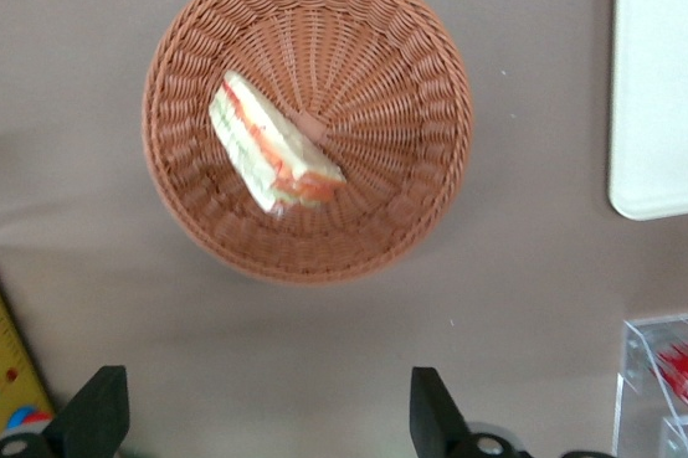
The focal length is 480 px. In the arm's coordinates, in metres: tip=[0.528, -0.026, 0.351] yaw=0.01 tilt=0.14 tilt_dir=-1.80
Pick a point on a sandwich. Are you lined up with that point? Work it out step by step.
Sandwich: at (271, 144)
Spot straight below the gripper: (301, 198)
Error right in the picture ≈ -0.024 m
Error up in the picture ≈ 0.041 m
Picture right, in the arm's axes = (cos(yaw), sin(yaw)) = (cos(0.01), sin(0.01)) = (1.000, 0.010)
Picture up, in the arm's axes = (-sin(yaw), cos(yaw)) = (-0.010, 1.000)
Move = error right * picture right + error up * picture up = -0.024 * (1.000, 0.010) + 0.041 * (-0.010, 1.000) = (-0.024, 0.041) m
Goal = tip + move = (0.528, -0.026) + (-0.024, 0.041) = (0.504, 0.015) m
Length of the move = sqrt((-0.024)^2 + 0.041^2) = 0.048 m
Lined up (within 0.02 m)? 0.048 >= 0.02, so no
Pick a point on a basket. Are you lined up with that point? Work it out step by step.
Basket: at (405, 65)
Spot straight below the gripper: (301, 198)
Error right in the picture ≈ 0.094 m
Error up in the picture ≈ 0.101 m
Picture right, in the arm's axes = (cos(yaw), sin(yaw)) = (cos(0.01), sin(0.01)) = (1.000, 0.010)
Picture up, in the arm's axes = (-sin(yaw), cos(yaw)) = (-0.010, 1.000)
Move = error right * picture right + error up * picture up = 0.094 * (1.000, 0.010) + 0.101 * (-0.010, 1.000) = (0.093, 0.102) m
Goal = tip + move = (0.528, -0.026) + (0.093, 0.102) = (0.621, 0.076) m
Length of the move = sqrt(0.093^2 + 0.102^2) = 0.138 m
Lined up (within 0.02 m)? 0.138 >= 0.02, so no
